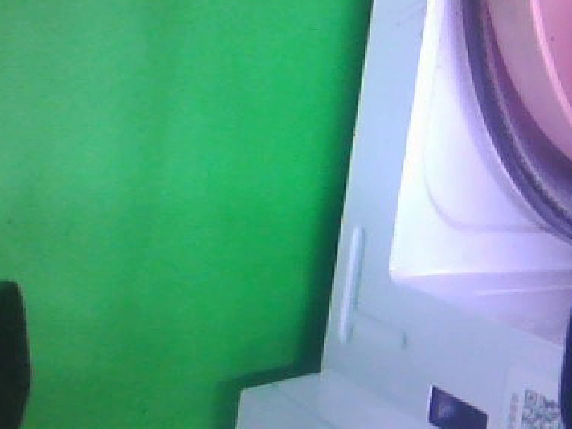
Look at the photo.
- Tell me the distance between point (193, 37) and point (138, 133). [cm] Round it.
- Approximately 4 centimetres.
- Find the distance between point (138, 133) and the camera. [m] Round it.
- Approximately 0.24 metres.
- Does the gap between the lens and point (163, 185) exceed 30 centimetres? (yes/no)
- No.
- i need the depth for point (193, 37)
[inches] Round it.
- Approximately 10 inches.
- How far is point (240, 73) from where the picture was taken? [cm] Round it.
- Approximately 26 centimetres.
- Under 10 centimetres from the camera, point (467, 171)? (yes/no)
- No.
